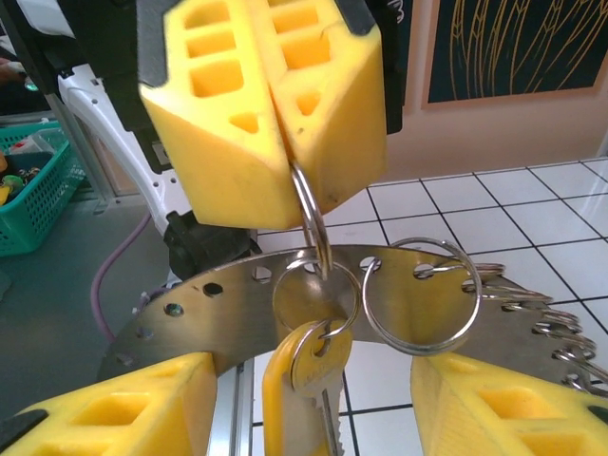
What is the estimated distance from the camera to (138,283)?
540 millimetres

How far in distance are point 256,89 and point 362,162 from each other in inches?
1.03

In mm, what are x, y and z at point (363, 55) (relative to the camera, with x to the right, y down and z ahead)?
(12, -34, 72)

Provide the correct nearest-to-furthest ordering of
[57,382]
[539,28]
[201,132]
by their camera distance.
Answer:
1. [201,132]
2. [57,382]
3. [539,28]

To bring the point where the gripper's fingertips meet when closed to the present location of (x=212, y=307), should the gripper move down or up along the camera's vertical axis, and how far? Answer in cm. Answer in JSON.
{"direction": "up", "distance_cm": 1.7}

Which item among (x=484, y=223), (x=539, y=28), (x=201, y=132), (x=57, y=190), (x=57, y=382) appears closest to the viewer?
(x=201, y=132)

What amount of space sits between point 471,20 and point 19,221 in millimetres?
779

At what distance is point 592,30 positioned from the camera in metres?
0.626

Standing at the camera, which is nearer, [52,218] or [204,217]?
[204,217]

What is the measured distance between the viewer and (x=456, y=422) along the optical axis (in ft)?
0.218

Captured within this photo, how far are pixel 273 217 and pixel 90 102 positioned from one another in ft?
1.346

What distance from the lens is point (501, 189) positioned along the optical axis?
0.642 meters

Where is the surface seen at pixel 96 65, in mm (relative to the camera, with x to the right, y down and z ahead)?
(-64, -51, 115)

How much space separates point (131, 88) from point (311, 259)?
8.9 centimetres

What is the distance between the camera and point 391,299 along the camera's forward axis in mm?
84

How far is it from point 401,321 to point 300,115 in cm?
5.1

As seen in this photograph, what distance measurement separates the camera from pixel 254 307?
8.5 cm

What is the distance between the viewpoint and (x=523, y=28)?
0.614 m

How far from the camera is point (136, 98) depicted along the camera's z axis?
125 millimetres

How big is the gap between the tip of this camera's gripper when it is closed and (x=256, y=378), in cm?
34.5

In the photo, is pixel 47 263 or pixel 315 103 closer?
pixel 315 103

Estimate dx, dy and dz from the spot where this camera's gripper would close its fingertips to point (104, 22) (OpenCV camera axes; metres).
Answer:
(-0.060, -0.095, 0.015)

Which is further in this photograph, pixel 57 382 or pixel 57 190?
pixel 57 190

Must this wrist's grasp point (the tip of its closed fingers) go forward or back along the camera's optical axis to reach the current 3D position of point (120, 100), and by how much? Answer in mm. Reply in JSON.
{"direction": "forward", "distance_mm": 30}

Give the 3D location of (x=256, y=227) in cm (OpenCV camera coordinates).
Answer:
(-1.0, -0.1, 7.7)

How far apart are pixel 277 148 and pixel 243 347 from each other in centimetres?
5.1

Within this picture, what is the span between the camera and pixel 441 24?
0.601 meters
